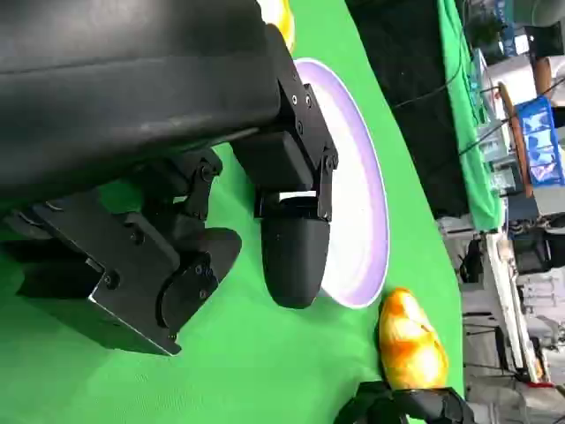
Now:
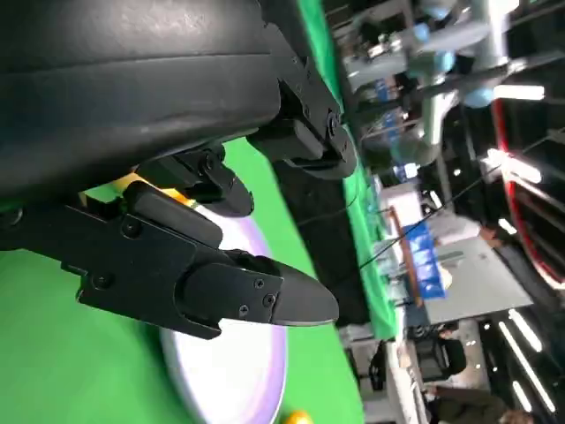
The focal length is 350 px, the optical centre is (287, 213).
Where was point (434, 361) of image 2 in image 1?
[535, 255]
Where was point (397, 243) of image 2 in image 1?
[506, 124]
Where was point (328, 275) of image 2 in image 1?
[423, 164]
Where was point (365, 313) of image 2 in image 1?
[464, 204]
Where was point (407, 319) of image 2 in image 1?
[509, 212]
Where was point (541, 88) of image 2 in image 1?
out of view
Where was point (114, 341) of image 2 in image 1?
[223, 201]
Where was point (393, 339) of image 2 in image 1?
[494, 231]
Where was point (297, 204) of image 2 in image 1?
[387, 87]
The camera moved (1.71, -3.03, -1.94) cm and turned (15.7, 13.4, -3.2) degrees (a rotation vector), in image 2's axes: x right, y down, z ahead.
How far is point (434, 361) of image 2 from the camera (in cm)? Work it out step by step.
In image 1: (535, 255)
Lens distortion: small
Corrected for the turn = (535, 255) rotated by (-15.7, -13.4, 3.2) degrees = (435, 358)
Parallax in y = 358 - 361 = -3 px, too small to triangulate
Depth by eye: about 307.8 cm
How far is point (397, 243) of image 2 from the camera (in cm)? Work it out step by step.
In image 1: (506, 124)
Lens distortion: small
Corrected for the turn = (506, 124) rotated by (-15.7, -13.4, 3.2) degrees = (402, 235)
Parallax in y = 235 - 243 = -8 px, too small to triangulate
Depth by eye: about 104.0 cm
